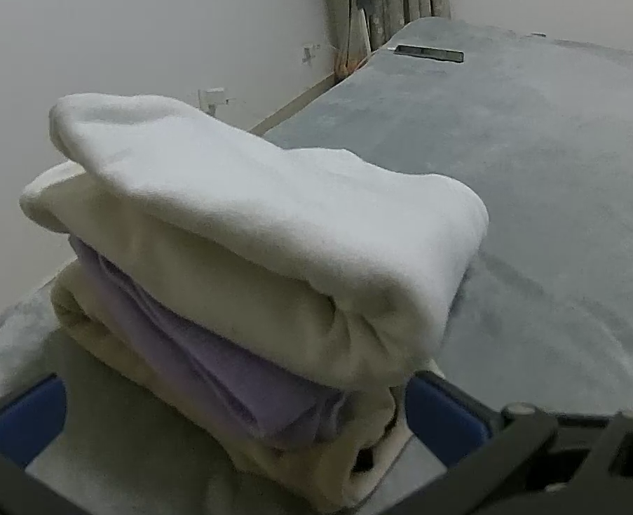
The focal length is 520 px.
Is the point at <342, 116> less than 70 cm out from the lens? no
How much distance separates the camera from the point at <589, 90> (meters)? Maybe 1.073 m.
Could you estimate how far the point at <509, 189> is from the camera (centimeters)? 61.1 cm, roughly.
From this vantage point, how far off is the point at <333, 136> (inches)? About 30.2 in from the camera.
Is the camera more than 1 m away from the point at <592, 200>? no
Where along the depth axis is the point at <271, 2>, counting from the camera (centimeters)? Around 207.2 cm.
